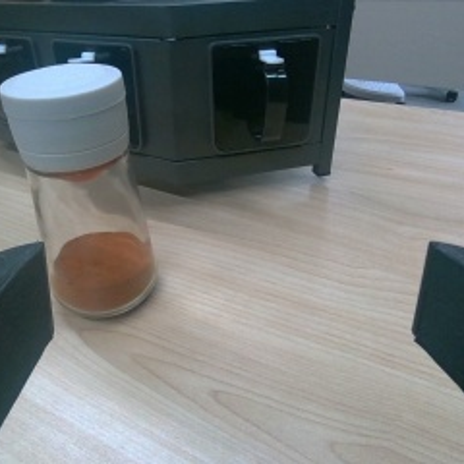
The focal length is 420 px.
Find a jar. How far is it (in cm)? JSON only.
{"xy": [64, 99], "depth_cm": 19.5}
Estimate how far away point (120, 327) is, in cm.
26.1
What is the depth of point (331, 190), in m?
0.394
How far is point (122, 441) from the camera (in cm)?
20.3
